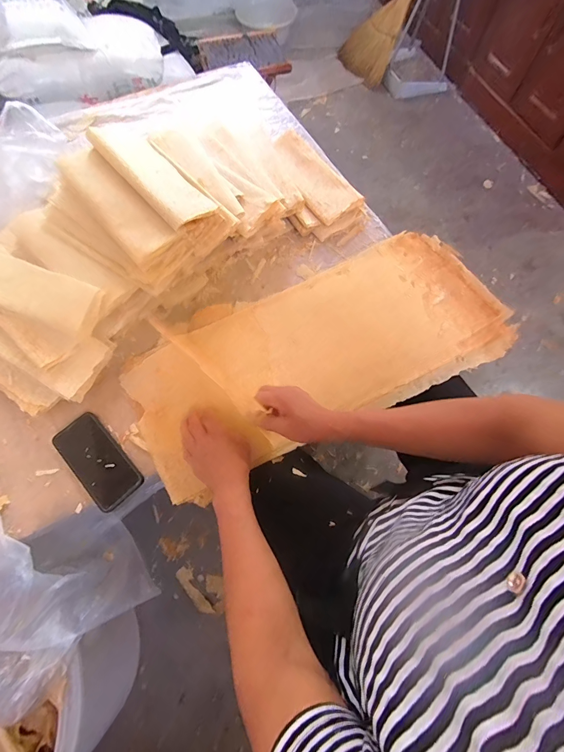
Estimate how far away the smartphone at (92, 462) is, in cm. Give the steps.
Opposite edges: (69, 424), (126, 499)
Actual size across the view: about 15.8 cm
Size in the image = sqrt((126 - 69)^2 + (499 - 424)^2) = 94 px
Focal length: about 350 px
Depth = focal length * actual size / size in the image = 350 * 15.8 / 94 = 58.8 cm
